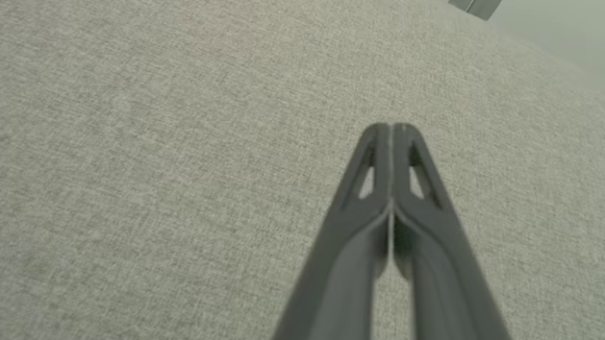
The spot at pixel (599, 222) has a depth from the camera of 9.8 inches.
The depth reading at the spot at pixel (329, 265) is 2.8 inches.
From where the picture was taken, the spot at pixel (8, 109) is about 7.6 inches away.
